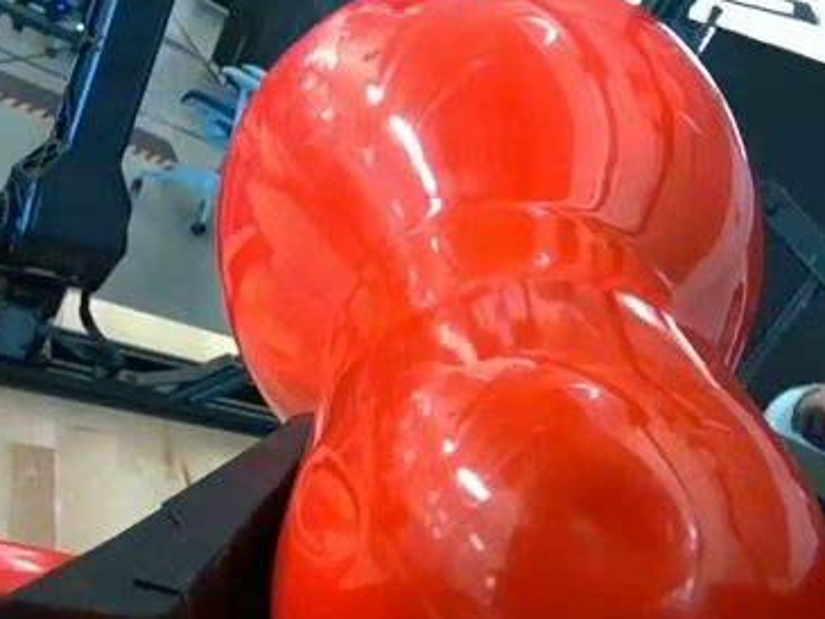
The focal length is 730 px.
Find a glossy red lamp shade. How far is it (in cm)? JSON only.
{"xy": [505, 297], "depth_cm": 8.3}
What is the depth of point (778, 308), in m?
2.086
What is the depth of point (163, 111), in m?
3.565
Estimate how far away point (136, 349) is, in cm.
62.8
